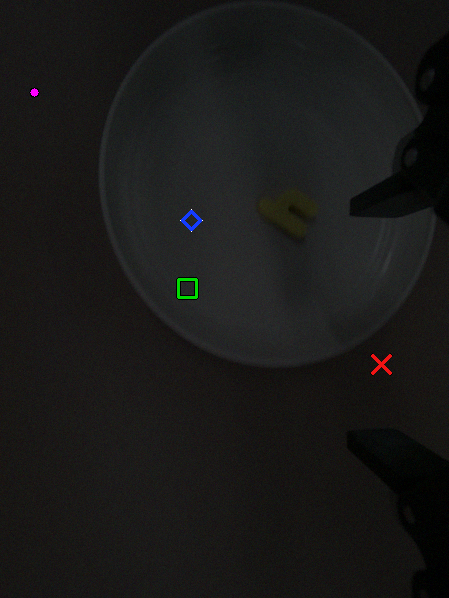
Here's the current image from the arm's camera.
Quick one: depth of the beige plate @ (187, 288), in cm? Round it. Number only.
20
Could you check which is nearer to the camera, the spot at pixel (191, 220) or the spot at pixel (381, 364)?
spot at pixel (191, 220)
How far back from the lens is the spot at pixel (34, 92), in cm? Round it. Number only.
19
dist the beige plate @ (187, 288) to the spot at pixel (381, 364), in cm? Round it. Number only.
15
